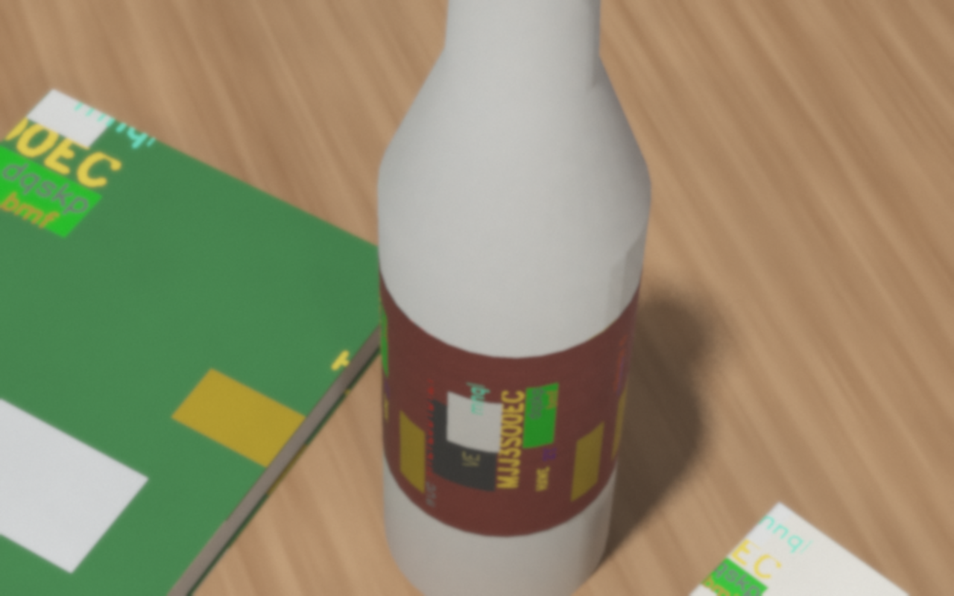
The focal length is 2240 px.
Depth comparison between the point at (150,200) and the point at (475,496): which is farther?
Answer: point at (150,200)
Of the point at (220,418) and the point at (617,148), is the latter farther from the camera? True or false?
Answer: false
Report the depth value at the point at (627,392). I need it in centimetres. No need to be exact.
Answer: 63
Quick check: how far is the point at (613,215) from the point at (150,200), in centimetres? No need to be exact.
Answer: 21
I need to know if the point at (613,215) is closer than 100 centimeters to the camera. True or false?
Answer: true
